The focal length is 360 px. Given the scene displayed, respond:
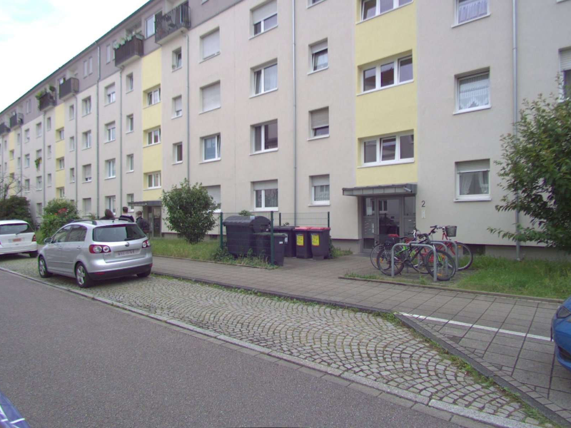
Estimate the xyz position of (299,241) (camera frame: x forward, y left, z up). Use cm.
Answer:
(1209, -49, -91)

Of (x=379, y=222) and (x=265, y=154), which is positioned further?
(x=265, y=154)

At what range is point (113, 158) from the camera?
26.1 m

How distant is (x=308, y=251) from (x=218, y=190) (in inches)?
339

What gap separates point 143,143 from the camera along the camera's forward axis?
77.4ft

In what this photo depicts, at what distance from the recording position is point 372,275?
28.7ft

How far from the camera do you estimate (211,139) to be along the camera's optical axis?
19580mm

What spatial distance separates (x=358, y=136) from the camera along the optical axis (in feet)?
45.0

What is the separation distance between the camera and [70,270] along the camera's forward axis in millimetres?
8587

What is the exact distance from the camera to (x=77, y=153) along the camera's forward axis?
30.2m

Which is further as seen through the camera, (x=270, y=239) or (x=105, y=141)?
(x=105, y=141)

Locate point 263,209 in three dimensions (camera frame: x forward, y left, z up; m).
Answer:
(17.04, 1.04, 0.23)

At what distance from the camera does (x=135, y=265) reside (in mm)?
8584

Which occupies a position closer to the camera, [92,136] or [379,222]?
[379,222]

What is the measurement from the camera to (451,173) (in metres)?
11.7

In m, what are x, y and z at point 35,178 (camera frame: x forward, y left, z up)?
(36.94, 26.68, 3.73)

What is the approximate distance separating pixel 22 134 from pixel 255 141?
3696 centimetres

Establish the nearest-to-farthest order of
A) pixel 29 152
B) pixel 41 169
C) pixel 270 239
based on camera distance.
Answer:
pixel 270 239, pixel 41 169, pixel 29 152

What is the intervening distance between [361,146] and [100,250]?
32.5 ft

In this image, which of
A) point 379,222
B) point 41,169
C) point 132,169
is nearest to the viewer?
point 379,222

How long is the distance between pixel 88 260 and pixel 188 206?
23.2 ft

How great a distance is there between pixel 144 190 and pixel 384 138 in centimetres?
1657

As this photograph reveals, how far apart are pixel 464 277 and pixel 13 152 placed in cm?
5156
